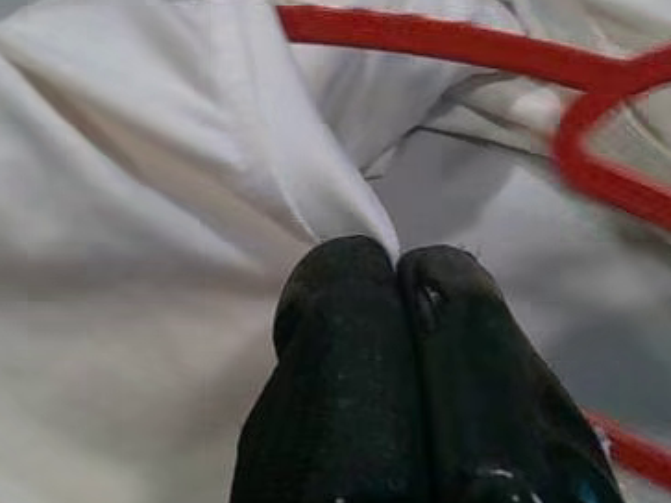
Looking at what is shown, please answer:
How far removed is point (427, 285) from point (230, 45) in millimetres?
60

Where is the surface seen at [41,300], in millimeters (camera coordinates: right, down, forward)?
(-52, 9, 134)

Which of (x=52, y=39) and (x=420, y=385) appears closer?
(x=420, y=385)

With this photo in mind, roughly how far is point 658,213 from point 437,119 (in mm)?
95

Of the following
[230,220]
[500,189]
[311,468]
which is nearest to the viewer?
[311,468]

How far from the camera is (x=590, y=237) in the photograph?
21.0cm

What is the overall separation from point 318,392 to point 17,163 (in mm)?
84

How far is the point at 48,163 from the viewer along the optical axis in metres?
0.125

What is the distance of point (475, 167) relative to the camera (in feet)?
0.765

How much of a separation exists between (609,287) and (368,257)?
129 mm

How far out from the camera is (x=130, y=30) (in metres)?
0.126

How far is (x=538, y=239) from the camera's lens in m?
0.213

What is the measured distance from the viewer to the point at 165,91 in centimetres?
11.8

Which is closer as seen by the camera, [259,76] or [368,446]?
[368,446]

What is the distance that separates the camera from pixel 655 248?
0.205m

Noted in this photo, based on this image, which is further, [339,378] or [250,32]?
[250,32]

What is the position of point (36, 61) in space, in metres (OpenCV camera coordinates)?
(-0.050, -0.031, 0.124)

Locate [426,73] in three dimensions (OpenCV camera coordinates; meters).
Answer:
(0.027, -0.053, 0.226)

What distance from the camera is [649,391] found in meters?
0.181

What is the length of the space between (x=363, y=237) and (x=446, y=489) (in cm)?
4.1

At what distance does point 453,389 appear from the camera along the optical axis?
67mm

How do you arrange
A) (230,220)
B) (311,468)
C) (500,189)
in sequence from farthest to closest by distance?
1. (500,189)
2. (230,220)
3. (311,468)
